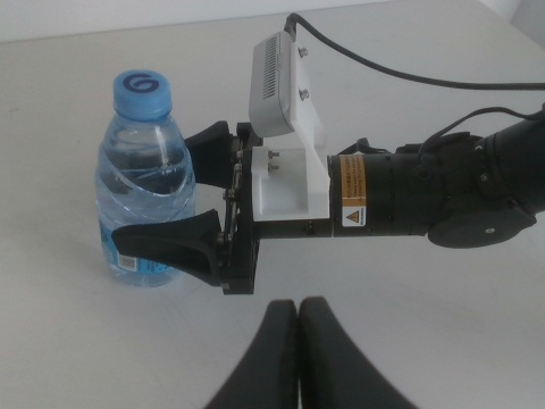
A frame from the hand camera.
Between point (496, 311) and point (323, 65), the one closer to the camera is point (496, 311).
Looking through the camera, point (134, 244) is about 33.1 centimetres away.
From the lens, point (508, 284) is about 43.4 centimetres away.
